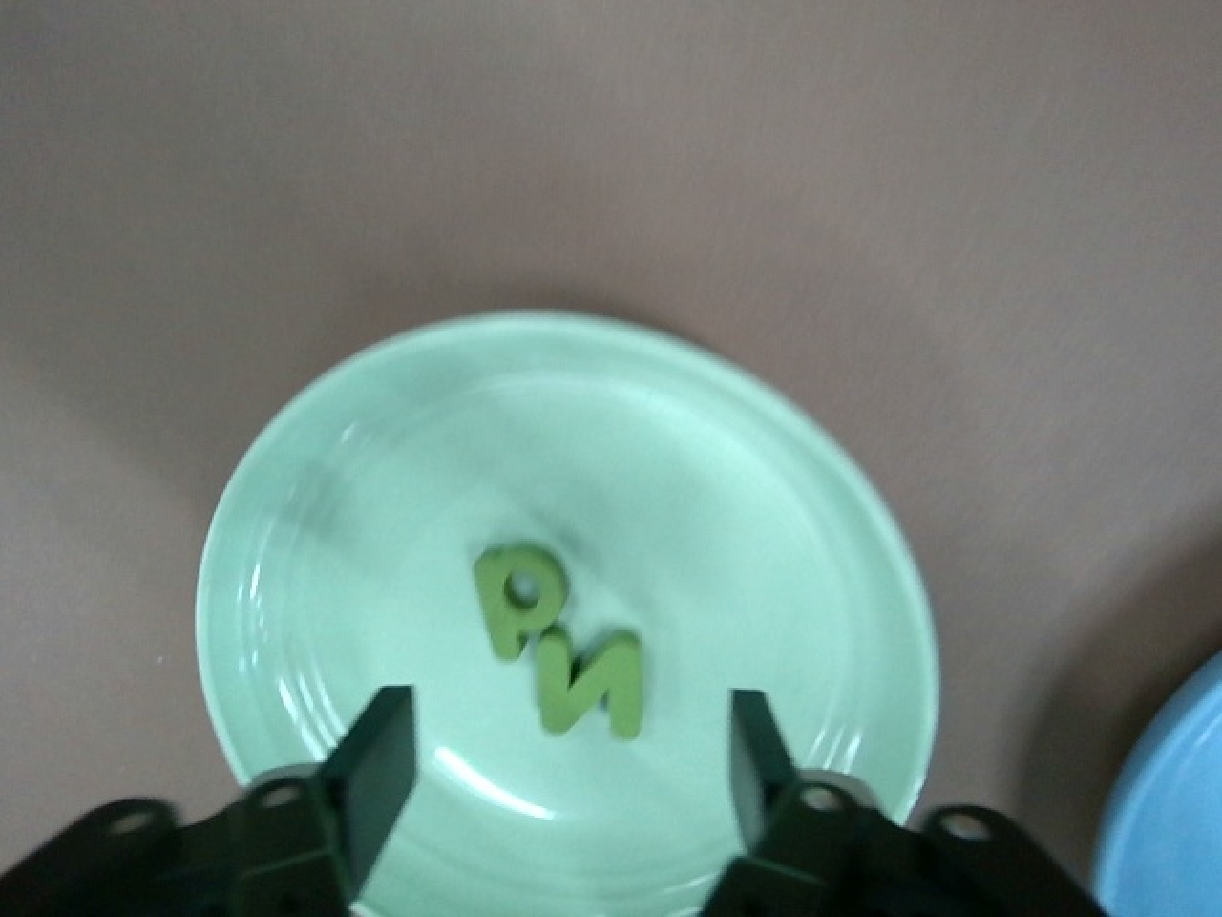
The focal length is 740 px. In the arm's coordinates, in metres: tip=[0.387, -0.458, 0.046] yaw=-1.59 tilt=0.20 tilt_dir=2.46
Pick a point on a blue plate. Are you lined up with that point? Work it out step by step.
Blue plate: pixel (1159, 851)
Where the gripper would land: (595, 664)
Gap right in the image ≈ 0.149 m
Gap up in the image ≈ -0.048 m
Image right, in the arm's axes = (cos(yaw), sin(yaw)) = (cos(-1.59), sin(-1.59)) = (-0.019, -1.000)
Image up, in the arm's axes = (-sin(yaw), cos(yaw)) = (1.000, -0.019)
Move = gap right × image right + gap up × image up = 0.149 × (-0.019, -1.000) + (-0.048) × (1.000, -0.019) = (-0.051, -0.148) m
Target = tip + move = (0.387, -0.458) + (-0.051, -0.148) = (0.336, -0.606) m
Distance to move = √((-0.051)² + (-0.148)²) = 0.157 m
Lined up (within 0.02 m)? 0.157 ≥ 0.02, so no
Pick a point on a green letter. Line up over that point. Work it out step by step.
Green letter: pixel (569, 688)
Where the gripper would land: (595, 664)
Gap right in the image ≈ -0.008 m
Gap up in the image ≈ -0.008 m
Image right, in the arm's axes = (cos(yaw), sin(yaw)) = (cos(-1.59), sin(-1.59)) = (-0.019, -1.000)
Image up, in the arm's axes = (-sin(yaw), cos(yaw)) = (1.000, -0.019)
Move = gap right × image right + gap up × image up = -0.008 × (-0.019, -1.000) + (-0.008) × (1.000, -0.019) = (-0.008, 0.008) m
Target = tip + move = (0.387, -0.458) + (-0.008, 0.008) = (0.379, -0.450) m
Distance to move = √((-0.008)² + 0.008²) = 0.011 m
Already lined up (within 0.02 m)? 0.011 < 0.02, so yes
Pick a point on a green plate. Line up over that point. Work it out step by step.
Green plate: pixel (711, 530)
Where the gripper would land: (595, 664)
Gap right in the image ≈ 0.030 m
Gap up in the image ≈ 0.037 m
Image right, in the arm's axes = (cos(yaw), sin(yaw)) = (cos(-1.59), sin(-1.59)) = (-0.019, -1.000)
Image up, in the arm's axes = (-sin(yaw), cos(yaw)) = (1.000, -0.019)
Move = gap right × image right + gap up × image up = 0.030 × (-0.019, -1.000) + 0.037 × (1.000, -0.019) = (0.036, -0.031) m
Target = tip + move = (0.387, -0.458) + (0.036, -0.031) = (0.423, -0.489) m
Distance to move = √(0.036² + (-0.031)²) = 0.048 m
Already lined up (within 0.02 m)? 0.048 ≥ 0.02, so no
